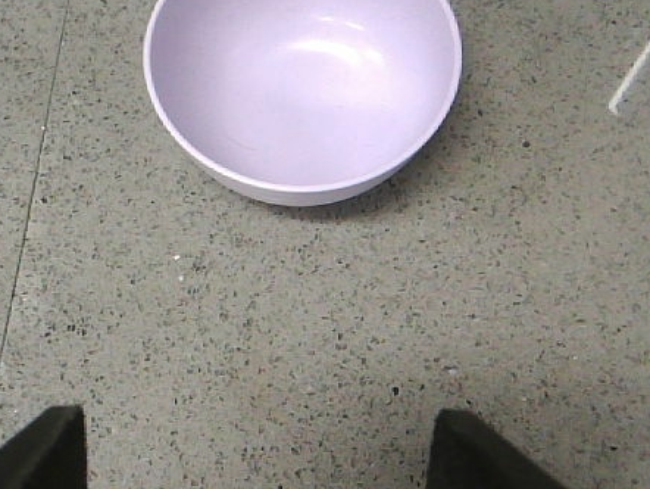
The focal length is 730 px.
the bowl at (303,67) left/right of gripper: right
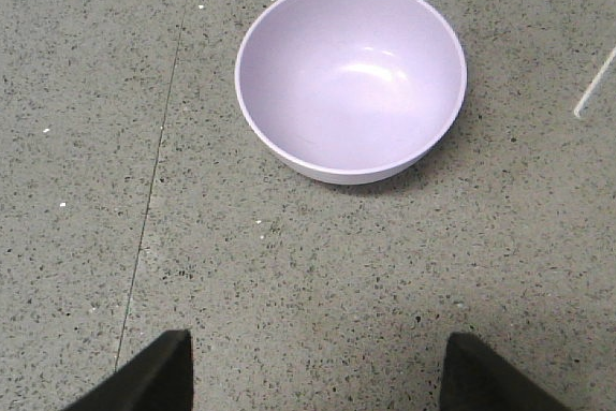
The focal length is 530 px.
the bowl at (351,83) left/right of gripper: right
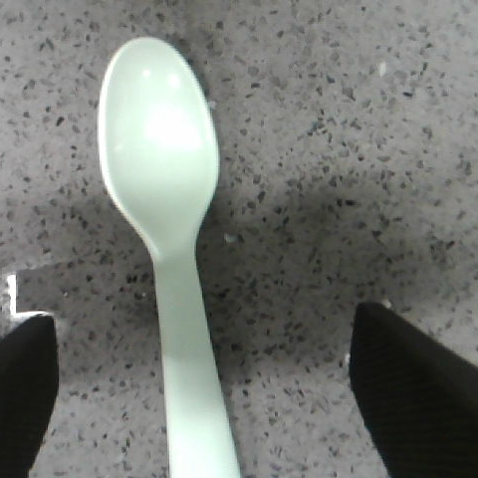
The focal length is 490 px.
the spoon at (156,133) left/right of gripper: left
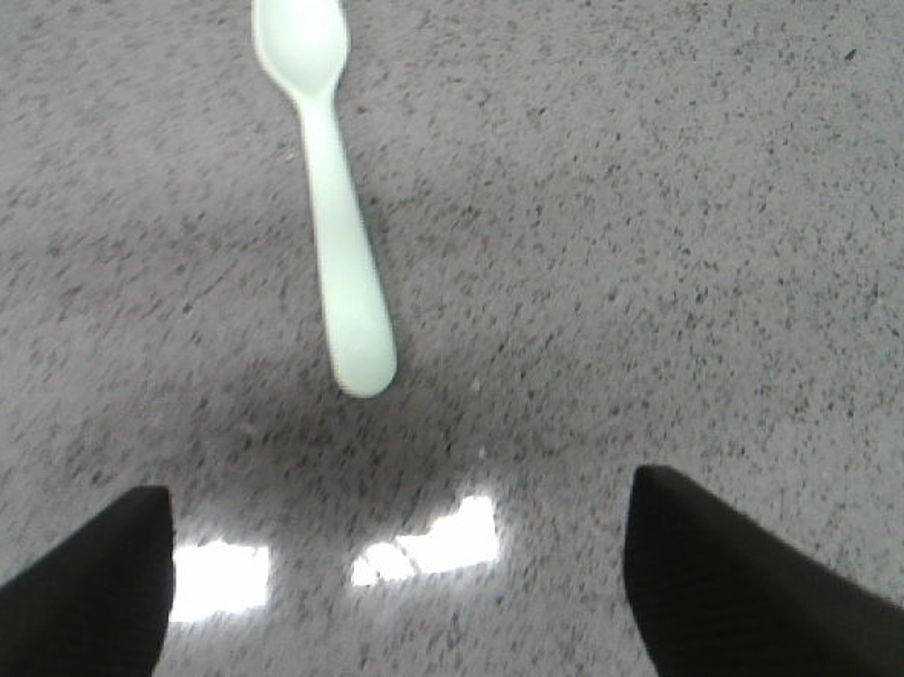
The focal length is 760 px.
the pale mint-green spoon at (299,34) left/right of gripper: left
